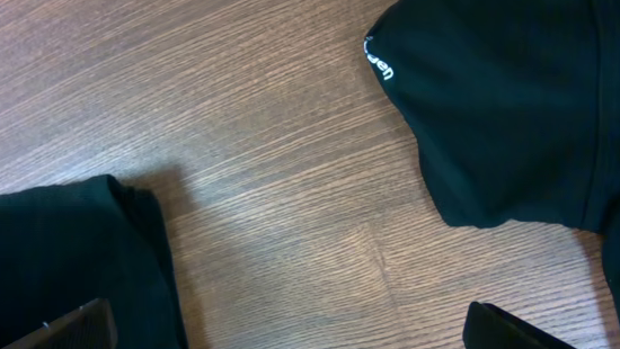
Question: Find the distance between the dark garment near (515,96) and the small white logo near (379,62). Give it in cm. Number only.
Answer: 7.5

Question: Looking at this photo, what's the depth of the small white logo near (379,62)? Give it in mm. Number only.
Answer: 214

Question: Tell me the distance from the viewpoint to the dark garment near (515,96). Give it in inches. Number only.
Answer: 7.9

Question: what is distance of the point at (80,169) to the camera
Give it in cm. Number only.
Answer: 27.0

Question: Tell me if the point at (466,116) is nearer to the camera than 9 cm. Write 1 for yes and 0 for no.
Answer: 0

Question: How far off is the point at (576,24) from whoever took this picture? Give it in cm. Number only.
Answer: 19.4

